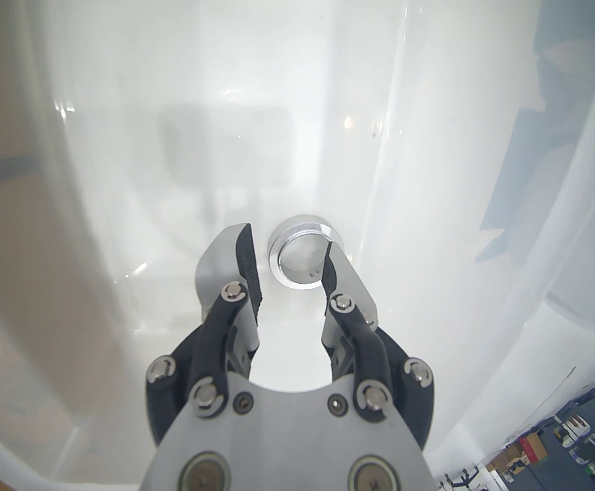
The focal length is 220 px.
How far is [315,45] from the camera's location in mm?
105

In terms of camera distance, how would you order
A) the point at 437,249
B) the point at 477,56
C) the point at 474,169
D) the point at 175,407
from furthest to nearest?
the point at 437,249 > the point at 474,169 > the point at 477,56 > the point at 175,407

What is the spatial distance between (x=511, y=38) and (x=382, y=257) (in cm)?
15.9

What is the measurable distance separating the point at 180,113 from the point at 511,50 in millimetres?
200

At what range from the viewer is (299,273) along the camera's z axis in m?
0.154

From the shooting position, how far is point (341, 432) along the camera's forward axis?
0.053m

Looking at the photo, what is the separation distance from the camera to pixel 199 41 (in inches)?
3.83

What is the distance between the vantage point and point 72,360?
0.363ft

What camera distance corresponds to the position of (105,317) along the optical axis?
0.139 metres

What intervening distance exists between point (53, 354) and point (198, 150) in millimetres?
125

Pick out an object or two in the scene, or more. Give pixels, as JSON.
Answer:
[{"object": "metal ring", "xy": [302, 255]}]

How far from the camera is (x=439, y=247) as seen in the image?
176mm

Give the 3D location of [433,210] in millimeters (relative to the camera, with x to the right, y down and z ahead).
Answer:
(104, -28, 159)

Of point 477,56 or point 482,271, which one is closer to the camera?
point 477,56

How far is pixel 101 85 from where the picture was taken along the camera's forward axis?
97 mm

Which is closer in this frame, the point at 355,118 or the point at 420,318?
the point at 355,118

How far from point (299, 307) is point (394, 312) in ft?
0.300

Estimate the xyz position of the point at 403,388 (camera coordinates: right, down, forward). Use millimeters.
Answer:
(35, 44, 67)
